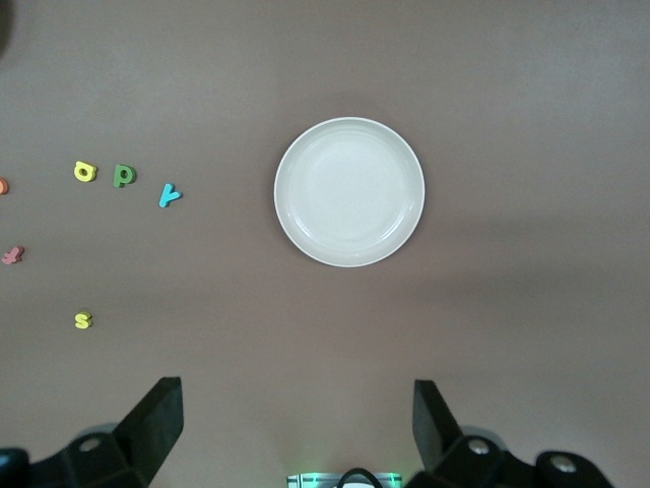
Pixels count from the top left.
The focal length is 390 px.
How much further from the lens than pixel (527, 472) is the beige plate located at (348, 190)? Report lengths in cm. 43.7 centimeters
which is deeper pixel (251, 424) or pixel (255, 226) pixel (251, 424)
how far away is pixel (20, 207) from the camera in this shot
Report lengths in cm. 55.9 centimeters
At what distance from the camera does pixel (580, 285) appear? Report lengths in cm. 57.3 centimeters
